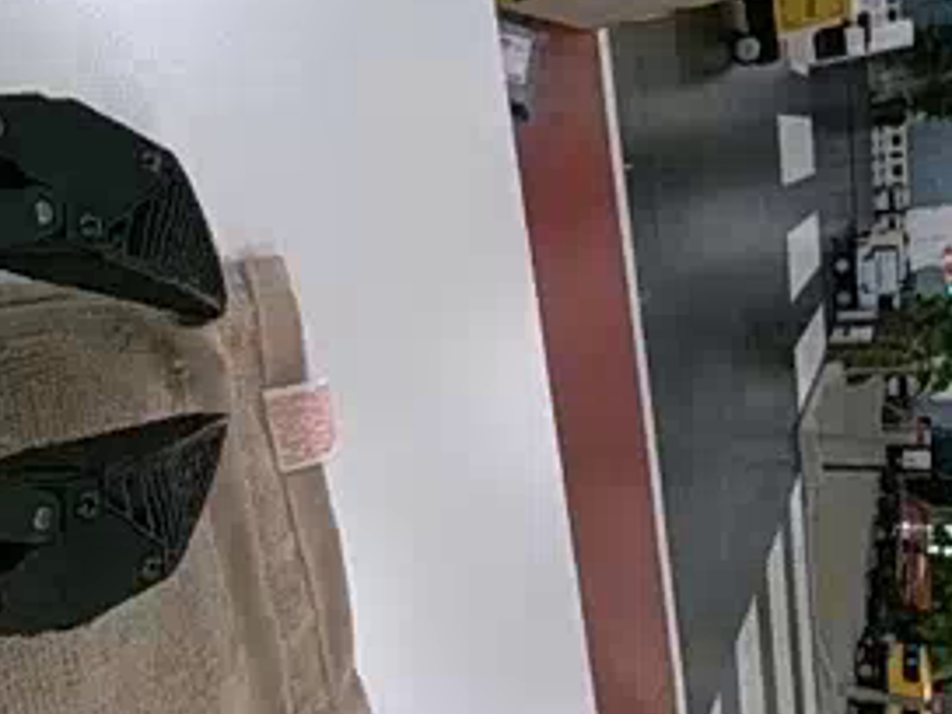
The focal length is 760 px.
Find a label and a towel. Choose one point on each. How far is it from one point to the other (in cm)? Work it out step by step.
Label: pixel (302, 425), depth ≈ 24.4 cm
Towel: pixel (57, 698), depth ≈ 18.3 cm
Offset in the image plane ≈ 7.7 cm
Depth offset = 24.4 − 18.3 = 6.1 cm
Straight-line distance = √(offset in the image plane² + depth offset²) = √(7.7² + 6.1²) = 9.8 cm
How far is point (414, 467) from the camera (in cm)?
31.3
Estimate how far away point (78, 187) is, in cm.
13.9
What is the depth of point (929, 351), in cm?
772.3
